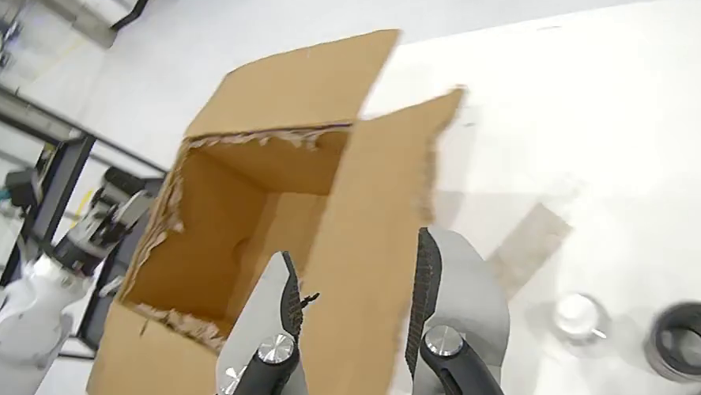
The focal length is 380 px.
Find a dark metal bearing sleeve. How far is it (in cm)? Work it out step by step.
Pixel: (692, 343)
Edges: (693, 301), (693, 381)
Apparent size = 381 - 301 = 80 px
Physical size ~ 5.2 cm
Distance from the camera = focal length * physical size / apparent size = 380 * 5.2 / 80 = 24.7 cm
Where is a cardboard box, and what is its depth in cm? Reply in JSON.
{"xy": [278, 163], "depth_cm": 48.1}
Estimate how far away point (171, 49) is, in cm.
304.4
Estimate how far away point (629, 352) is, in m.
0.309
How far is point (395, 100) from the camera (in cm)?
55.3
